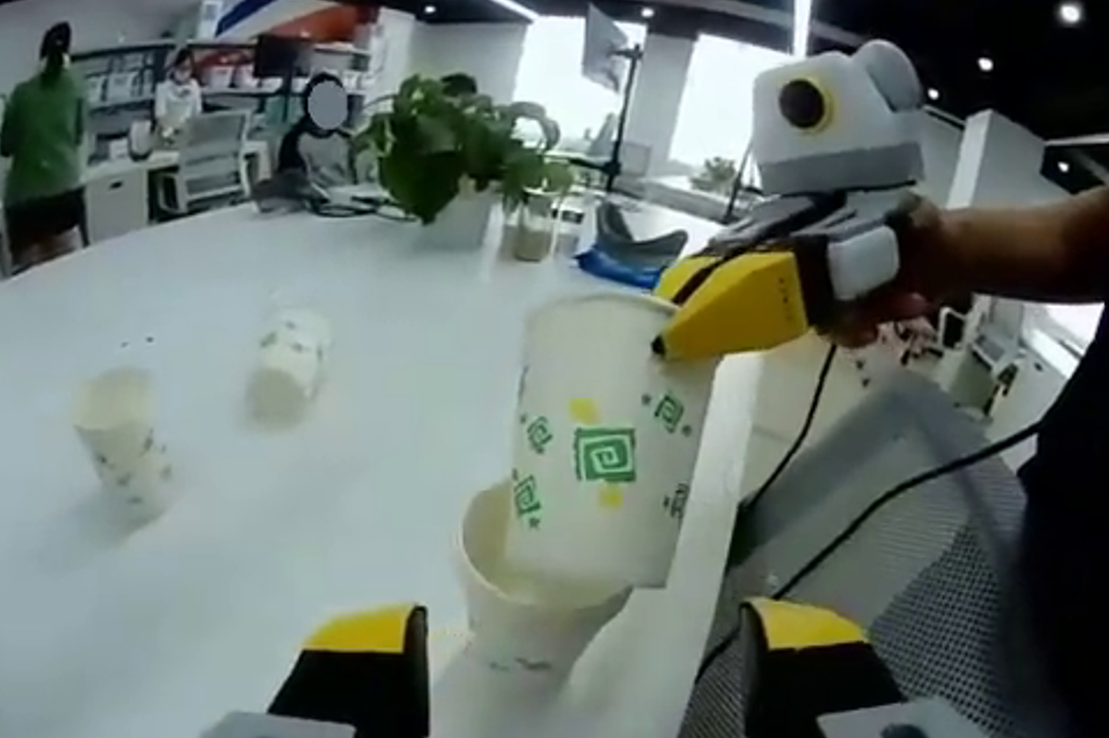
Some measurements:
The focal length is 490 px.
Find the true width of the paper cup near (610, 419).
5.7 cm
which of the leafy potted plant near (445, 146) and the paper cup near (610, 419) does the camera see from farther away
the leafy potted plant
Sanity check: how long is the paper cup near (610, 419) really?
8.6 cm
